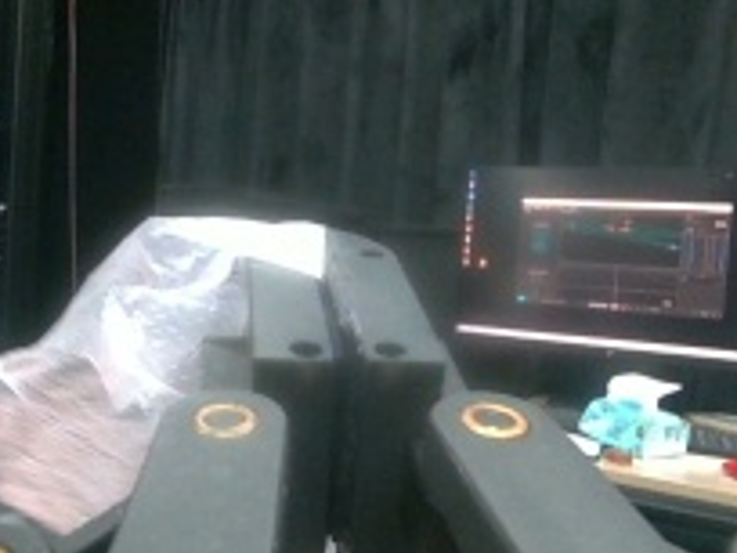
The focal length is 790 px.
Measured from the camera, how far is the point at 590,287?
5.226 ft

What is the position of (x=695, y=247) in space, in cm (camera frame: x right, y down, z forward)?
(58.4, -5.3, 152.5)

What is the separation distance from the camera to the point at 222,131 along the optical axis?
7.902 ft

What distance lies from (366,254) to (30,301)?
1527 millimetres

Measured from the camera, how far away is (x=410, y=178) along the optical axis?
2.160m

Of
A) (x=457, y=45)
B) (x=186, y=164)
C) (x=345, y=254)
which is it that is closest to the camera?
(x=345, y=254)

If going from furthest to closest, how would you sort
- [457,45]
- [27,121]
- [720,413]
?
[457,45]
[720,413]
[27,121]

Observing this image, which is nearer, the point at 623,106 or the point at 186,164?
the point at 623,106

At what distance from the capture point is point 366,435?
81 mm

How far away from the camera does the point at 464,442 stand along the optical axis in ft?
0.234

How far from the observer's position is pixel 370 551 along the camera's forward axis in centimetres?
8.3

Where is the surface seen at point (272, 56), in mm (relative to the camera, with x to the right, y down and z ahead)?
(-292, -664, 2348)

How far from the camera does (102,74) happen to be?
1.544 metres

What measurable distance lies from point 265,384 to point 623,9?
2.072 m

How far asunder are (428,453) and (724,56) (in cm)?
201.8

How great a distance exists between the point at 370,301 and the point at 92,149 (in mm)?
1583

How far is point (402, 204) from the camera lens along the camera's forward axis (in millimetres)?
2167

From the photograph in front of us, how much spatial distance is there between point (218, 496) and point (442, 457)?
0.069 ft

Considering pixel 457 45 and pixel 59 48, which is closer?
pixel 59 48

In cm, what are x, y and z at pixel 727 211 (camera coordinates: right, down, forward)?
(63.2, -11.6, 150.6)

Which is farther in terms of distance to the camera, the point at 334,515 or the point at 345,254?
the point at 345,254

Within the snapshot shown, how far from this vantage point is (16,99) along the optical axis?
1400mm

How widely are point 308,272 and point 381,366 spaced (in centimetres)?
3.5
